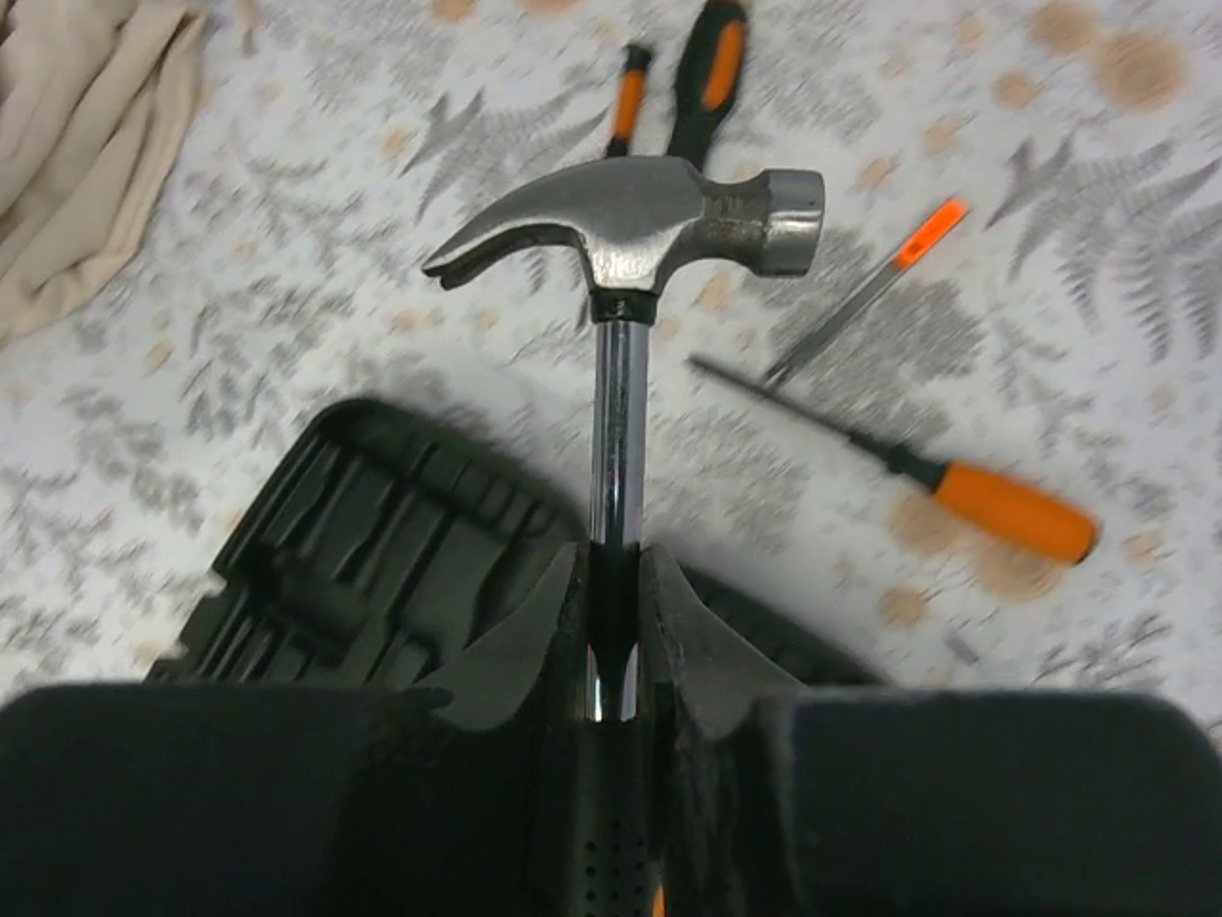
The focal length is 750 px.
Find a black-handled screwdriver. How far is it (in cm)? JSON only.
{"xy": [711, 65], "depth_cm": 33.7}
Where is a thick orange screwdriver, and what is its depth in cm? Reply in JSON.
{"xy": [999, 505], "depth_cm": 30.6}
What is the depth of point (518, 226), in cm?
13.8
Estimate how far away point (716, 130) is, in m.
0.350
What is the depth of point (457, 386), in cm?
35.9
